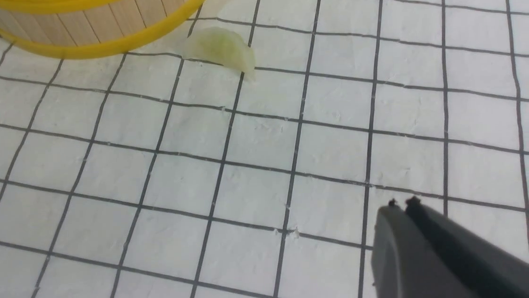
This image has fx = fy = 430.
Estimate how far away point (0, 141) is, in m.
0.326
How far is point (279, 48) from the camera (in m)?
0.346
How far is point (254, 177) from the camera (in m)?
0.298
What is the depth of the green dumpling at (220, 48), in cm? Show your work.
True size ≈ 6.1 cm
Edges: (187, 37), (255, 60)
Size in pixels = sqrt((255 - 187)^2 + (60 - 37)^2) = 72 px
Distance = focal length * true size / size in pixels = 430 * 6.1 / 72 = 36.4 cm
